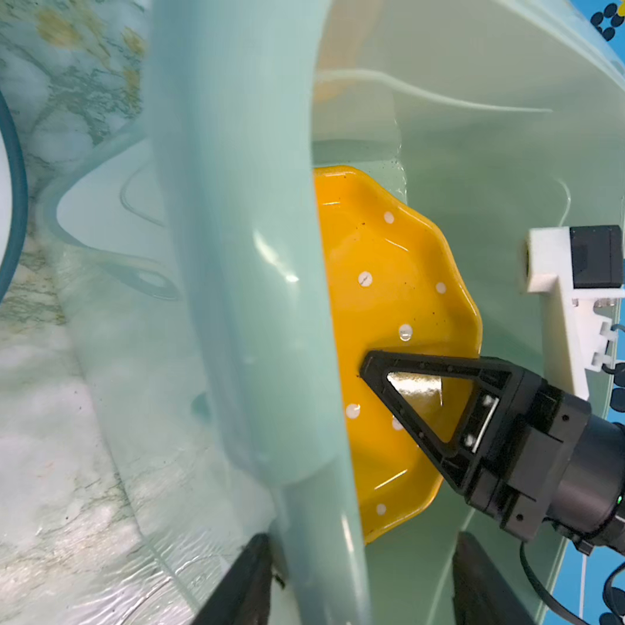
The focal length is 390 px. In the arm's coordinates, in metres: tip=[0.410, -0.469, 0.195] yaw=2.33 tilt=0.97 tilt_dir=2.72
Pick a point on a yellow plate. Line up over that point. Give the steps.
Yellow plate: at (401, 304)
Going straight down, the gripper lands at: (75, 404)
Gap right in the image ≈ 0.121 m
Gap up in the image ≈ 0.043 m
Image right, in the arm's axes = (cos(yaw), sin(yaw)) = (cos(2.33), sin(2.33)) = (-0.688, 0.725)
Image up, in the arm's axes = (-sin(yaw), cos(yaw)) = (-0.725, -0.688)
Move = gap right × image right + gap up × image up = 0.121 × (-0.688, 0.725) + 0.043 × (-0.725, -0.688) = (-0.114, 0.058) m
Target = tip + move = (0.410, -0.469) + (-0.114, 0.058) = (0.296, -0.411) m
Length of the move = √((-0.114)² + 0.058²) = 0.128 m
Lined up before the move (within 0.02 m)? 0.128 ≥ 0.02, so no
